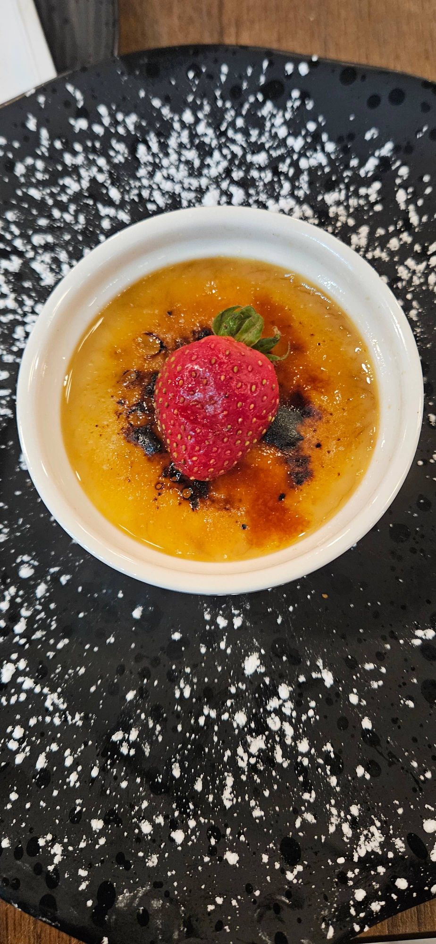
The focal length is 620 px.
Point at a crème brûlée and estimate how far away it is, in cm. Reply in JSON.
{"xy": [279, 455], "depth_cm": 15.6}
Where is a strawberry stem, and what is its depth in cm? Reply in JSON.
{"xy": [246, 329], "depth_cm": 14.0}
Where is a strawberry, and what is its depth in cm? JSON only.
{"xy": [218, 394], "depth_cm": 13.2}
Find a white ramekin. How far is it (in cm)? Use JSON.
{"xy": [204, 243], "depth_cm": 15.9}
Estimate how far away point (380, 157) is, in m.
0.155
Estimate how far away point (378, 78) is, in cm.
15.1
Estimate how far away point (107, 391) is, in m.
0.159
